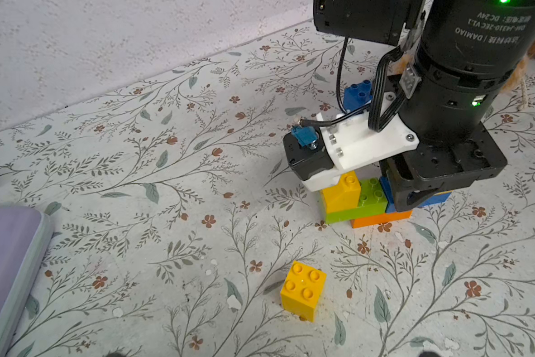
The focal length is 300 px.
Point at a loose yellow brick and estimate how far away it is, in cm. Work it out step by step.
Pixel: (303, 290)
Opposite edges: (283, 285), (320, 297)
Apparent size = sqrt((320 - 283)^2 + (297 - 285)^2) = 39 px
Real size: about 3.3 cm
Depth = focal length * real size / apparent size = 300 * 3.3 / 39 = 25.4 cm
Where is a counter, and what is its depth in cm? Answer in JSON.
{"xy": [194, 163], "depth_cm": 40.3}
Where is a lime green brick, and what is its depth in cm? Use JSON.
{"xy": [371, 204], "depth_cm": 27.0}
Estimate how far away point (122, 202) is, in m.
0.375
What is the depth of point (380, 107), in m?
0.209
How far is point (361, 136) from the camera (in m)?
0.227
